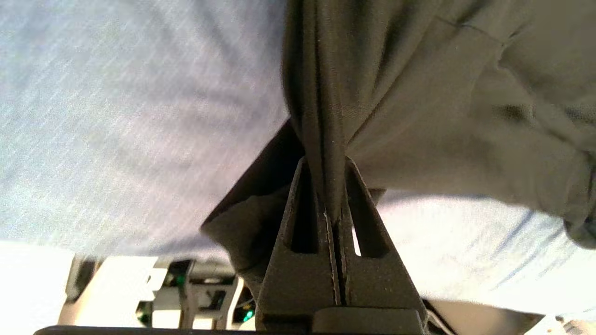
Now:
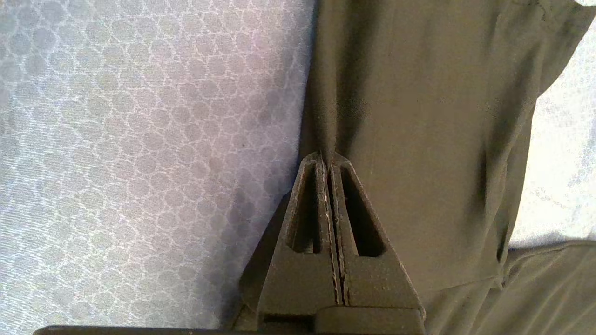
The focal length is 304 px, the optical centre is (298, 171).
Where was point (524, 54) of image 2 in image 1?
out of view
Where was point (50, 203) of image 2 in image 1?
out of view
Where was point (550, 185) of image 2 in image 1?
out of view
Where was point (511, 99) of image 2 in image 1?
out of view
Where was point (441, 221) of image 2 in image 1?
out of view
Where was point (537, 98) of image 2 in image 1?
out of view
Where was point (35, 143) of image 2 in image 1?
out of view
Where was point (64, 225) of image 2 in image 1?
out of view
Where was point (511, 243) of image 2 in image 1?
out of view
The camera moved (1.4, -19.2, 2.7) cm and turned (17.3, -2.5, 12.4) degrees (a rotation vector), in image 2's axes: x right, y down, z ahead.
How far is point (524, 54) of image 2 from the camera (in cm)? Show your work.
In image 1: out of view, so can't triangulate
Estimated depth ≈ 19.6 cm
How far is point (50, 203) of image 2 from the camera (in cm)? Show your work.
In image 1: out of view, so can't triangulate
Estimated depth ≈ 10.9 cm
